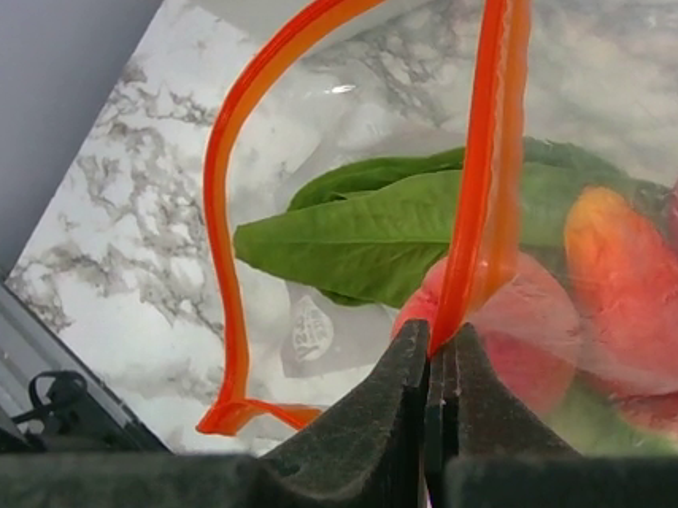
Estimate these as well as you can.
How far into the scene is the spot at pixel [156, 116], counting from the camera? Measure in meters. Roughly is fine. 0.64
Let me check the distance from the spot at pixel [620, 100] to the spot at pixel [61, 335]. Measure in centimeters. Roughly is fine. 49
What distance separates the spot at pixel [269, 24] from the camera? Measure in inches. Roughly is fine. 19
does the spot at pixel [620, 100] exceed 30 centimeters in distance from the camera yes
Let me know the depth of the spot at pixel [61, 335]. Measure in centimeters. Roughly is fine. 63
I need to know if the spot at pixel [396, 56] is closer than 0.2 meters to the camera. no
